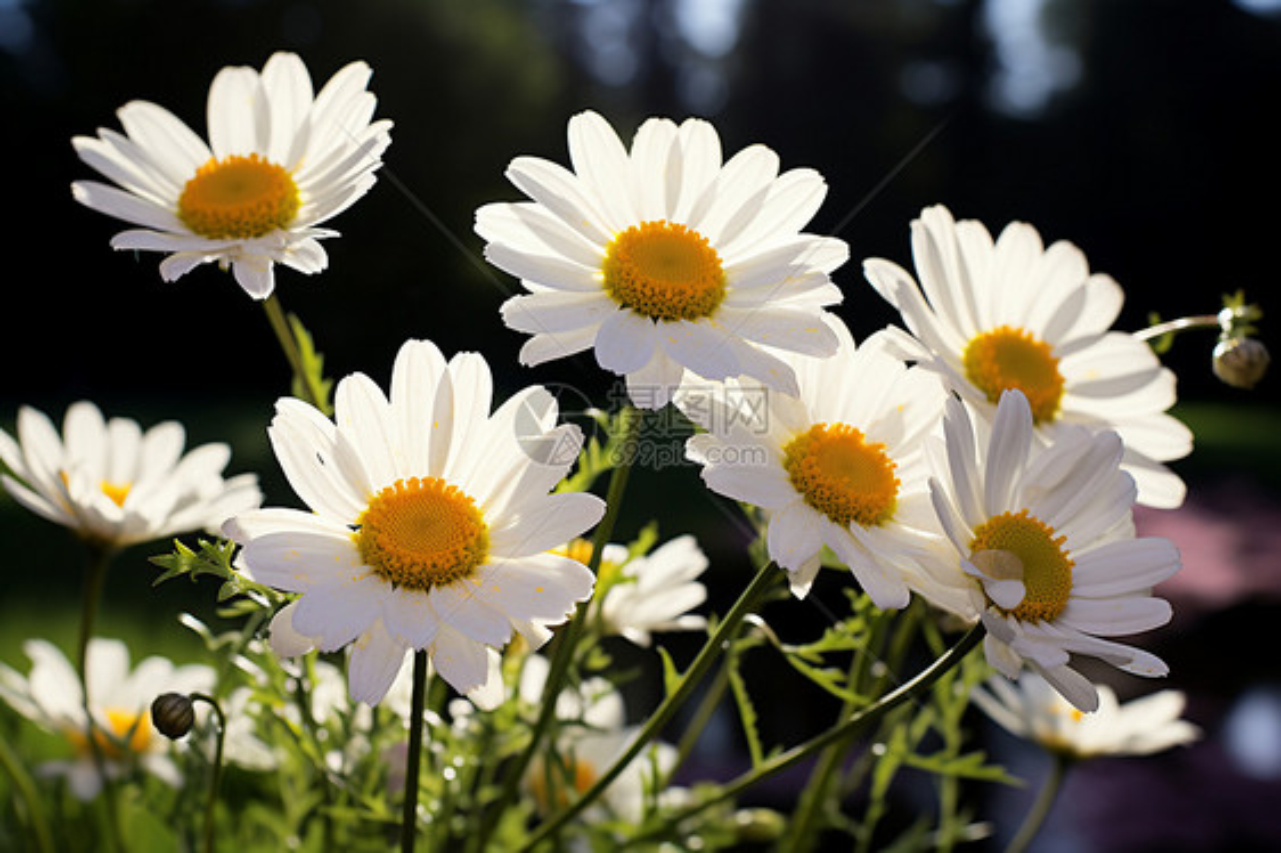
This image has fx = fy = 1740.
How far do you reckon point <374, 441> is from the white daisy flower at <420, 523>?
=> 1.4 cm.
The green leaf at <217, 569> and point <978, 350>: which of them is farther from the lens?
=> Point <978, 350>.
Let me know the depth of the yellow pollen disc at <422, 534>.
=> 22.5 cm.
What distance is the white daisy flower at <420, 523> from the camera at?
=> 22.7 cm.
In this picture, how far from the camera is point <349, 514>?
=> 23.1 cm.
